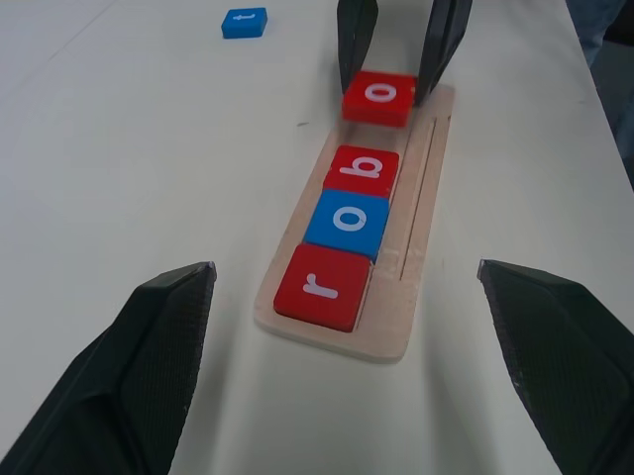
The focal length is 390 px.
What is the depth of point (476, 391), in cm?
11.6
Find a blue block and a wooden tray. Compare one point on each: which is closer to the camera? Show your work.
Blue block: pixel (349, 220), depth ≈ 14.8 cm
Wooden tray: pixel (379, 336), depth ≈ 12.4 cm
Comparison: 12.4 < 14.8
Answer: wooden tray
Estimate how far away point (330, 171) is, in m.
0.165
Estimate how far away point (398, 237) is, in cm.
14.6
